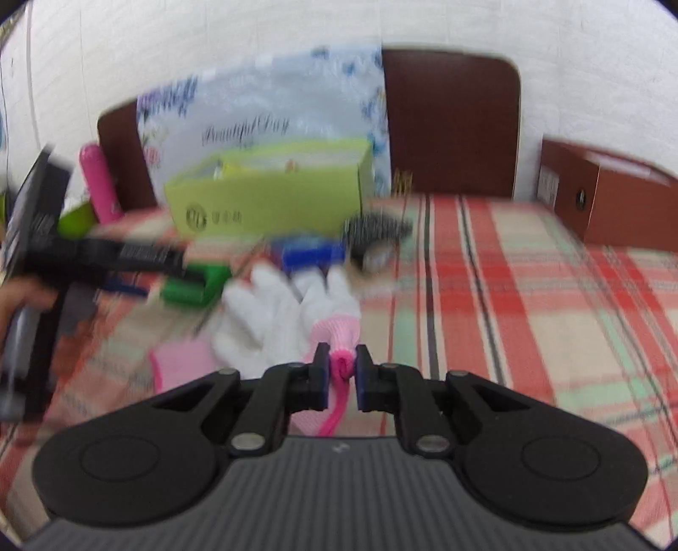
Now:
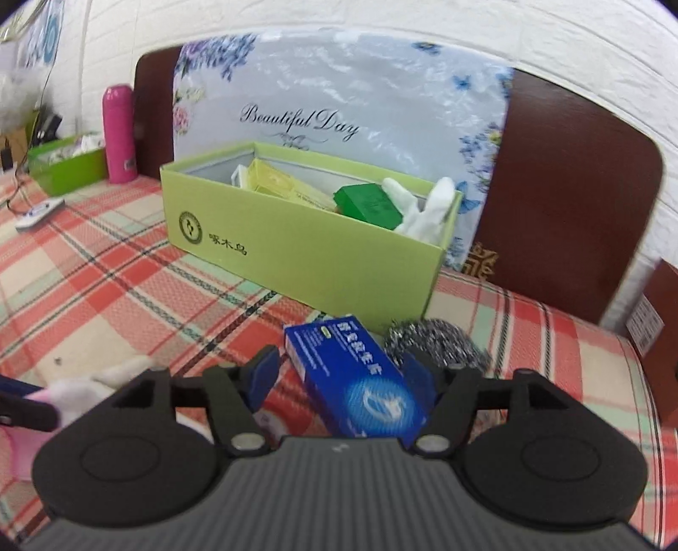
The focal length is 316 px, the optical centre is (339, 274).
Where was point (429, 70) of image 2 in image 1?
[325, 70]
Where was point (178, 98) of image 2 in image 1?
[146, 141]
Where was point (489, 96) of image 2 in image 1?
[370, 74]
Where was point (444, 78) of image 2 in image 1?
[336, 74]
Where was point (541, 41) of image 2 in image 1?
[398, 20]
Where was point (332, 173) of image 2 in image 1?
[281, 156]
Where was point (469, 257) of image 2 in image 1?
[393, 184]
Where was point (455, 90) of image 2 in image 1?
[346, 78]
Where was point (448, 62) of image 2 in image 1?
[336, 61]
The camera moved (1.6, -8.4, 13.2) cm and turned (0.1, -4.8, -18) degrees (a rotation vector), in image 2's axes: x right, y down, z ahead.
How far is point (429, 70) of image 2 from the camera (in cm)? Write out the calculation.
Match in image 1: (325, 70)
Lens distortion: too large to triangulate
Depth by eye ≈ 27.0 cm
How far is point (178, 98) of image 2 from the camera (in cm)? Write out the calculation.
Match in image 1: (146, 141)
Lens distortion: too large to triangulate
Depth by eye ≈ 40.4 cm
